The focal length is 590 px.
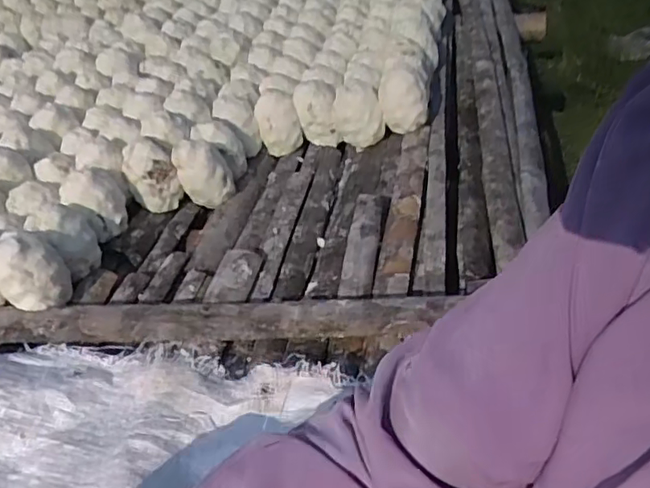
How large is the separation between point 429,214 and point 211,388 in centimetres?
38.1

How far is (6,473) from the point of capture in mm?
616

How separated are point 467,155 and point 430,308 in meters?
0.389

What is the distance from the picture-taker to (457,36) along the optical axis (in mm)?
1249

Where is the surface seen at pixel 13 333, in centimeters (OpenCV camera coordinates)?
(-37.6, 10.8, 72.8)

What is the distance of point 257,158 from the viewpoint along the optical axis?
3.286 ft

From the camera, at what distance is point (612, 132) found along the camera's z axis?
21.6 cm

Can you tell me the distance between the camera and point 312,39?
1.173 m

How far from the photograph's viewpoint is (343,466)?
342 mm

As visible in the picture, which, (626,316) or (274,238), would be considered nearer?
(626,316)

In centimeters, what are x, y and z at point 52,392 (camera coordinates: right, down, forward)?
(-29.3, 16.0, 64.8)

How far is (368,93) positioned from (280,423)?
0.594 metres

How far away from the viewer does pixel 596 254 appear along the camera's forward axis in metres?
0.222

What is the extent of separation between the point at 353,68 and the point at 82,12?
30.17 inches

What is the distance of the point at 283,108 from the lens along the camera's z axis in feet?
3.311

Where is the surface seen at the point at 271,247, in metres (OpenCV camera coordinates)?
(-0.072, 0.005, 0.799)

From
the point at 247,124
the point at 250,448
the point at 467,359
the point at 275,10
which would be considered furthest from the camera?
the point at 275,10

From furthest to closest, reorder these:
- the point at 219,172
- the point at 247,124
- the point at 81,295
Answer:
1. the point at 247,124
2. the point at 219,172
3. the point at 81,295

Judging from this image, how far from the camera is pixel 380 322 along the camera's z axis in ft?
2.069

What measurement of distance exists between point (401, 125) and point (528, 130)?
0.204 meters

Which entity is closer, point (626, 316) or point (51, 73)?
point (626, 316)

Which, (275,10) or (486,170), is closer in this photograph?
(486,170)

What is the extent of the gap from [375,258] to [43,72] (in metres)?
0.784
